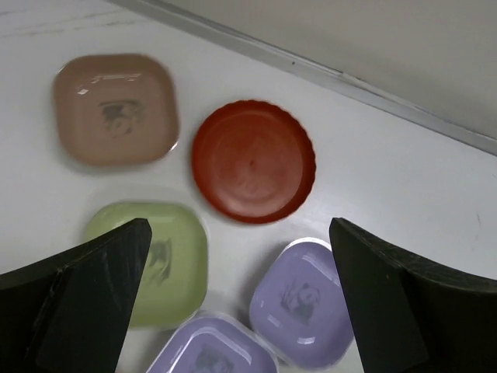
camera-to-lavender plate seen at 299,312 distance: 0.410 m.
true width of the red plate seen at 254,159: 0.174 m.
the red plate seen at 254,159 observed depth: 0.425 m.
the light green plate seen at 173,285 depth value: 0.379 m.
